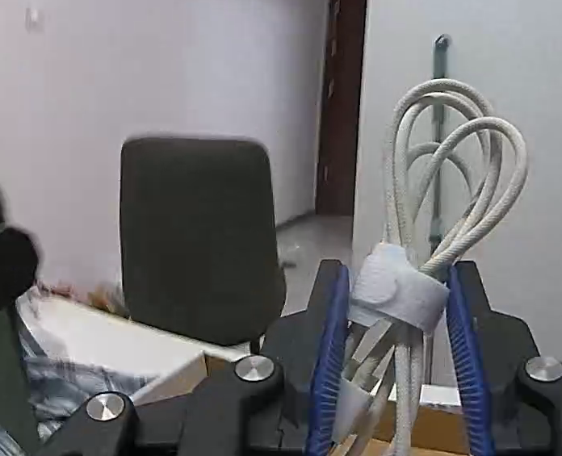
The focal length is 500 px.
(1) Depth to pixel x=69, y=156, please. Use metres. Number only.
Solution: 2.01
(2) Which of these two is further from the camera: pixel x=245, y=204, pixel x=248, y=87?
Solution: pixel x=248, y=87
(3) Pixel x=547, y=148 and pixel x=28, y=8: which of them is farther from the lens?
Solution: pixel x=28, y=8
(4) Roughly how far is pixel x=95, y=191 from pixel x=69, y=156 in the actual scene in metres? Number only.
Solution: 0.24
